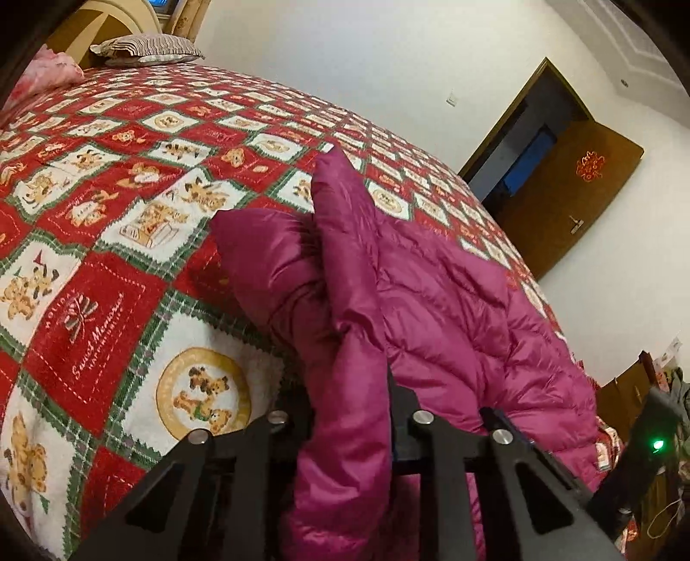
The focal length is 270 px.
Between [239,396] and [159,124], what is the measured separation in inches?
13.76

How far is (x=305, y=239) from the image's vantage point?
0.120 metres

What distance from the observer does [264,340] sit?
135 mm

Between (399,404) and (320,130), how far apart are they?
53.3 cm

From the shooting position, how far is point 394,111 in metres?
1.545

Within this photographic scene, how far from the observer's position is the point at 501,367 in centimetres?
17.8

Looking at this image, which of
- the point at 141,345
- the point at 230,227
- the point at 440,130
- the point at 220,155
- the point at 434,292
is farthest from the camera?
the point at 440,130

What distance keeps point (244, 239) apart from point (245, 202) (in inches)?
3.97

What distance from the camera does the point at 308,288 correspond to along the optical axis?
0.351 feet

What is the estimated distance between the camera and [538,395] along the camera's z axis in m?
0.176

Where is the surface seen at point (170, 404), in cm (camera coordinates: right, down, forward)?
(-7.6, 4.5, 8.8)

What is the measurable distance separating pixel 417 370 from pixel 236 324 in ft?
0.312

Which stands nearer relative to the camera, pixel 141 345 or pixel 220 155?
pixel 141 345

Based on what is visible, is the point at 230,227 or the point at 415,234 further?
the point at 415,234

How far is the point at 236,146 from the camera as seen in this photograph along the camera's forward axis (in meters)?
0.257

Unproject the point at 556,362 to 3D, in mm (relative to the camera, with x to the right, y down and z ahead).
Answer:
(215, 67, 208)

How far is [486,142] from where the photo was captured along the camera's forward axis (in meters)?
1.653
